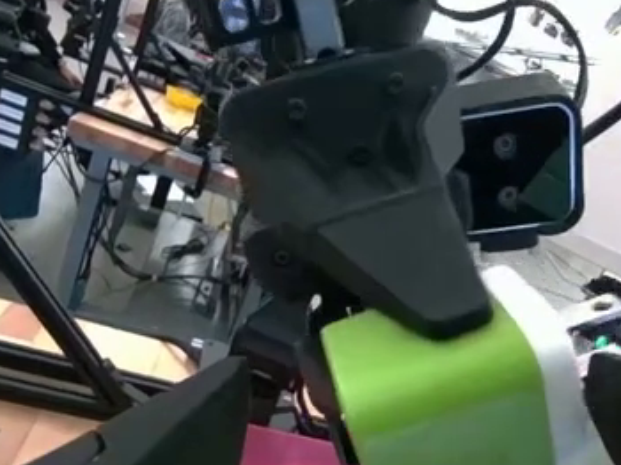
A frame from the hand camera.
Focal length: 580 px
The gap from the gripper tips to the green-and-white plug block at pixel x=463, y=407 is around 2 cm.
